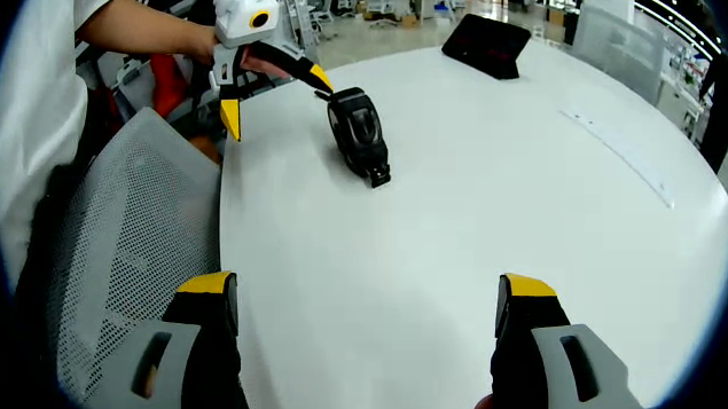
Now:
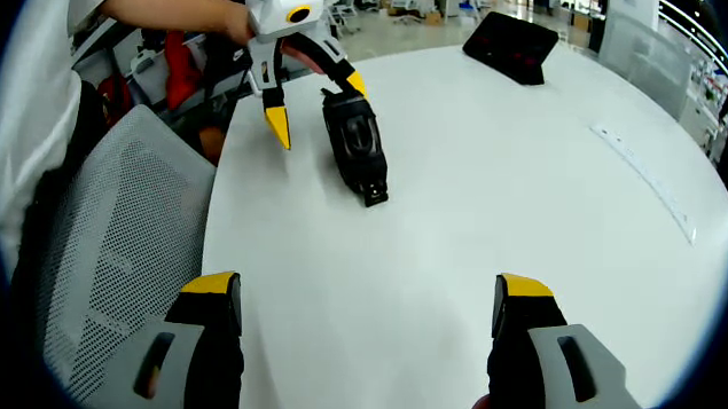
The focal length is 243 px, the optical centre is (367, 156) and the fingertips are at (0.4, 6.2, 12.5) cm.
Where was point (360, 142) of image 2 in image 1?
[366, 131]
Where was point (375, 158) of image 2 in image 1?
[377, 145]
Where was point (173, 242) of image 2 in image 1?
[187, 241]
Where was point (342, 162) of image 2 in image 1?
[347, 150]
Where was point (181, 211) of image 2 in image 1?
[192, 210]
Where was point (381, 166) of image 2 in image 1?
[382, 152]
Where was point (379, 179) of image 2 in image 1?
[381, 163]
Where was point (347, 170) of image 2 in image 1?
[353, 156]
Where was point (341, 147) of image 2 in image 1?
[347, 136]
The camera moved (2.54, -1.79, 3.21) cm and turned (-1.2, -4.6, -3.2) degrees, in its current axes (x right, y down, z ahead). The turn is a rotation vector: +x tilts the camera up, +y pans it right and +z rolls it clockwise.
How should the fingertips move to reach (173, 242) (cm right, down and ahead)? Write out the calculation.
Same point in image 1: (187, 241)
Lens distortion: too large to triangulate
Depth by eye ≈ 19.7 cm
Right of the camera ≈ -21.9 cm
Down from the camera ≈ 9.6 cm
Offset = (right, down, depth) − fingertips = (-21.9, 9.6, 19.7) − (0.4, 6.2, 12.5) = (-22.3, 3.4, 7.2) cm
If I closed now, would that point be between the fingertips? no
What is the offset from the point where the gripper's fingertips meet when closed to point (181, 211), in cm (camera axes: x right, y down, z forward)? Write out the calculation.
Same point in image 1: (192, 210)
Lens distortion: too large to triangulate
Depth by eye ≈ 23.2 cm
Right of the camera ≈ -23.1 cm
Down from the camera ≈ 6.8 cm
Offset = (right, down, depth) − fingertips = (-23.1, 6.8, 23.2) − (0.4, 6.2, 12.5) = (-23.5, 0.6, 10.7) cm
If I closed now, would that point be between the fingertips? no
